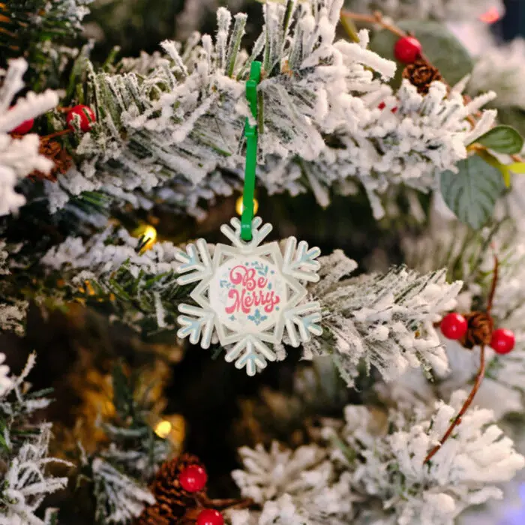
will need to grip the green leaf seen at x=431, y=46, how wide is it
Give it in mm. Side to side, the width of the green leaf seen at x=431, y=46 is about 45 mm.
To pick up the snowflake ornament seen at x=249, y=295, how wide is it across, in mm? In reality, the snowflake ornament seen at x=249, y=295 is 74 mm wide.
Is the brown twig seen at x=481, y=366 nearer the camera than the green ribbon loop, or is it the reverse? Between the green ribbon loop and the brown twig seen at x=481, y=366, the nearer to the camera turns out to be the green ribbon loop.
